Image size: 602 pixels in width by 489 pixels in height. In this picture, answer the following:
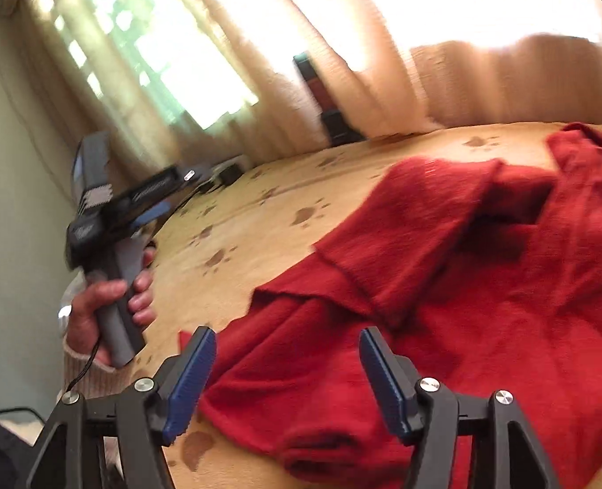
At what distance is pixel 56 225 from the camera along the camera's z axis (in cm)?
92.2

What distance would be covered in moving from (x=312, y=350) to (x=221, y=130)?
0.70 m

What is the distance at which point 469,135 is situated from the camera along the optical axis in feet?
1.23

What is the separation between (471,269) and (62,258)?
150.6 centimetres

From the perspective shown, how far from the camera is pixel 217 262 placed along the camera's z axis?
439mm

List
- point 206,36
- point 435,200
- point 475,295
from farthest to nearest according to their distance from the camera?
point 206,36 > point 435,200 > point 475,295

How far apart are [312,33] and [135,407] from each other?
481 millimetres

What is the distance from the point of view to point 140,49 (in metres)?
0.53

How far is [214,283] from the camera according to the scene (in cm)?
39.5

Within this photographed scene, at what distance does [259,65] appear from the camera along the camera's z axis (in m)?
0.44

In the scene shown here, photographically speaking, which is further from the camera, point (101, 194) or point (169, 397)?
point (101, 194)

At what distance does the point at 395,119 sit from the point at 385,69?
0.09m

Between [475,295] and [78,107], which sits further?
[78,107]

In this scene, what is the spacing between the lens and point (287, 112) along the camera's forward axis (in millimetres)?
534

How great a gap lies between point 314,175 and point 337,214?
0.559ft

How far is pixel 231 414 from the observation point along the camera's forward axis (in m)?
0.19

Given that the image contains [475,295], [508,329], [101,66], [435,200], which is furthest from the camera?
[101,66]

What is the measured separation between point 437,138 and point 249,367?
0.46 meters

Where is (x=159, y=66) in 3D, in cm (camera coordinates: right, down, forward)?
(-38.3, -50.9, 56.6)

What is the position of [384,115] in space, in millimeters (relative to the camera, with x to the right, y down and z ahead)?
(142, -219, 411)

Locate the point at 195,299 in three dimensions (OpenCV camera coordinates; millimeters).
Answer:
(-159, 82, 385)

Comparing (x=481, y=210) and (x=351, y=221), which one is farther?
(x=351, y=221)

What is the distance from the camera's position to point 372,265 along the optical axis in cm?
21.0
